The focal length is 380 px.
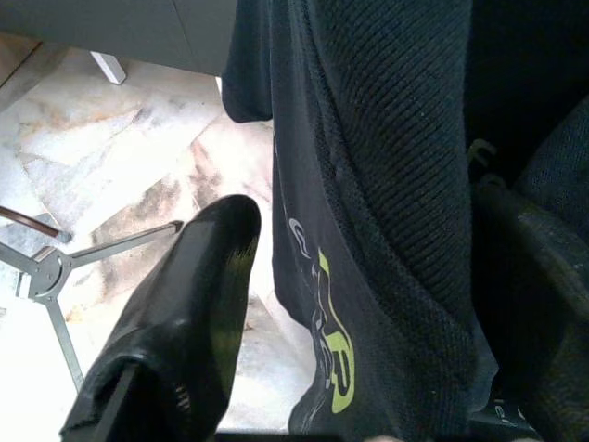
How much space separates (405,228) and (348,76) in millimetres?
27

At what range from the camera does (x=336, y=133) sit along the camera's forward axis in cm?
6.5

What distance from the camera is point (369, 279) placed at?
2.51 inches

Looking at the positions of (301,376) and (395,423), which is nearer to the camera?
(395,423)

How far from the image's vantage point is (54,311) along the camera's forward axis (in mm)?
597

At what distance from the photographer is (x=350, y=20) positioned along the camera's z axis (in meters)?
0.061

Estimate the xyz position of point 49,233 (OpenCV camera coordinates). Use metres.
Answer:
(-0.583, 0.030, 0.888)

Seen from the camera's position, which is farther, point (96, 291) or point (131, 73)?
point (131, 73)

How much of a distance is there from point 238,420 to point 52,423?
0.378 m

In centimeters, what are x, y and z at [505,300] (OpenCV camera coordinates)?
(4.1, 1.5, 7.2)

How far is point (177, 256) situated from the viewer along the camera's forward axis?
0.218 ft

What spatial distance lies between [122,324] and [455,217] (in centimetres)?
5.6

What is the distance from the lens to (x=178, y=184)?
3.153 ft

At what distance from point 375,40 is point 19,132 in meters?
1.333

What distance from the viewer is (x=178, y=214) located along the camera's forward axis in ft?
3.030

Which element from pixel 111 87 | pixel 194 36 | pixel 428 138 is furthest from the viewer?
pixel 111 87

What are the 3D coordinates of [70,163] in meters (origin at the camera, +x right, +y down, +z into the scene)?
(-0.616, -0.156, 1.022)

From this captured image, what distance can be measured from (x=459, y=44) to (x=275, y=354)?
2.507 feet

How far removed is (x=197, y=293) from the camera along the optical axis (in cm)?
6.1

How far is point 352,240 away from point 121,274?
912 mm

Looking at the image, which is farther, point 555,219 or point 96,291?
point 96,291

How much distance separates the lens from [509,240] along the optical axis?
7.2cm

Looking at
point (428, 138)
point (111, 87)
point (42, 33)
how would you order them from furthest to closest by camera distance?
point (111, 87), point (42, 33), point (428, 138)
